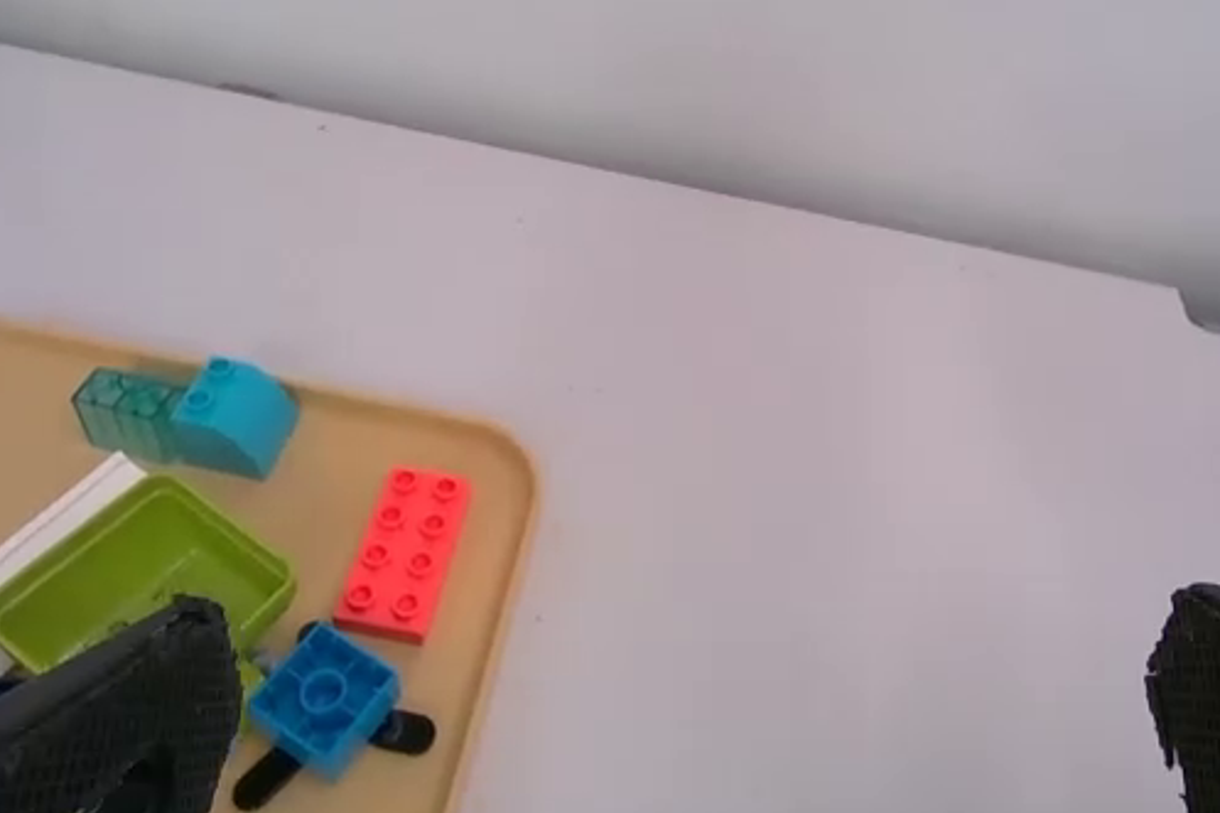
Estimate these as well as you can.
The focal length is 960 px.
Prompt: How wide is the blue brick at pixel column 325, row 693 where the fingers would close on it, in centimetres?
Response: A grasp on the blue brick at pixel column 325, row 693 requires a jaw opening of about 3.8 cm.

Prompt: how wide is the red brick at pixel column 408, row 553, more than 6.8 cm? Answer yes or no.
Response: no

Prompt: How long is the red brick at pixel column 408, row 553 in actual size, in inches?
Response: The object referred to as the red brick at pixel column 408, row 553 is roughly 2.5 in long.

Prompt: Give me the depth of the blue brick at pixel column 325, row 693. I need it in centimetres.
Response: The range from the camera to the blue brick at pixel column 325, row 693 is 29.3 cm.

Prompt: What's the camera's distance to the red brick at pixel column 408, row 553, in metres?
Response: The distance between the lens and the red brick at pixel column 408, row 553 is 0.344 m.

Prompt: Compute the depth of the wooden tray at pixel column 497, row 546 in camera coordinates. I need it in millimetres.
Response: The wooden tray at pixel column 497, row 546 sits 363 mm from the camera.

